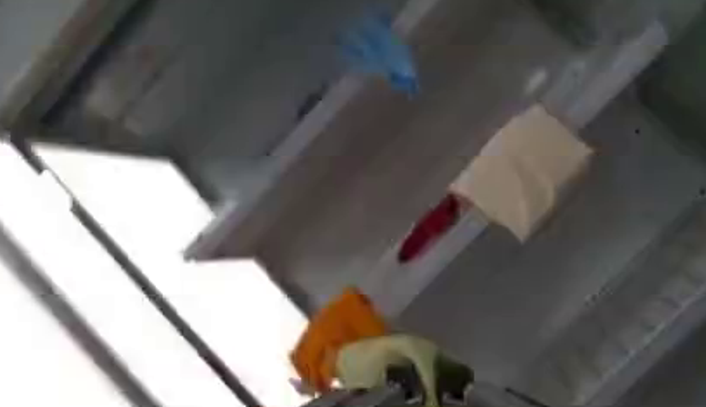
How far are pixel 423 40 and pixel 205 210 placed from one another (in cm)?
72.8

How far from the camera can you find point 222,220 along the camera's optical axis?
3.760 feet

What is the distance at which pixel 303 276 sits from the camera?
144.7cm

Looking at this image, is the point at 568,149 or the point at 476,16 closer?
the point at 568,149

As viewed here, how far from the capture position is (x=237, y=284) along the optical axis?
5.048 ft

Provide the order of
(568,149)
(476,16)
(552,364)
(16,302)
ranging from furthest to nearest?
(16,302) → (476,16) → (552,364) → (568,149)

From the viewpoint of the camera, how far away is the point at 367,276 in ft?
4.556

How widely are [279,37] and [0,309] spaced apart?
1.244m

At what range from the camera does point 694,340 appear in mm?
1175

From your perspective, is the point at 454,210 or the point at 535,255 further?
the point at 535,255

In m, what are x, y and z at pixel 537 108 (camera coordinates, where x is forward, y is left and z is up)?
(0.951, -0.312, 0.160)

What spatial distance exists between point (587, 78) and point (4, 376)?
1902 millimetres

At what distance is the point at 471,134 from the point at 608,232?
390 mm

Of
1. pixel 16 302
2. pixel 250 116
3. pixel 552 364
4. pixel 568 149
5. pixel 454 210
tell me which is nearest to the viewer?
pixel 568 149

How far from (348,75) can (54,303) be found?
52.16 inches

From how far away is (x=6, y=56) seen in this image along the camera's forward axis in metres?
1.115

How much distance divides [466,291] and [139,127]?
2.938 ft

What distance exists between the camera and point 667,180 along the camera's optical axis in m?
1.231

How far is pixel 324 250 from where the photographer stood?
143.6 centimetres

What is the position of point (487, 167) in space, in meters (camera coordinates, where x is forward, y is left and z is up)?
(0.970, -0.231, 0.062)

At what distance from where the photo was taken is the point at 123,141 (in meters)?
1.420

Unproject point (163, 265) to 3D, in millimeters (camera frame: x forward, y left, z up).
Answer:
(1578, 509, -170)

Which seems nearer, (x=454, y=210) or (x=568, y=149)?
(x=568, y=149)
